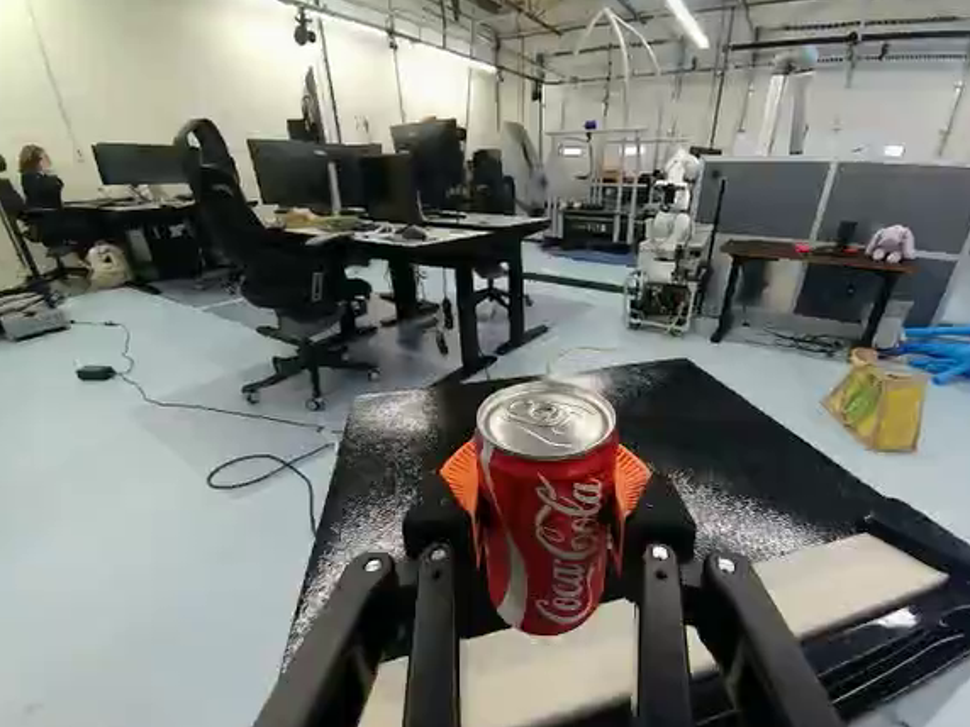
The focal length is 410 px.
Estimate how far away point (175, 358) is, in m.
2.450
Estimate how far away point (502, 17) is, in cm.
603.5
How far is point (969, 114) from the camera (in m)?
5.149
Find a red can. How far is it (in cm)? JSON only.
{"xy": [557, 521], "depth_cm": 15.4}
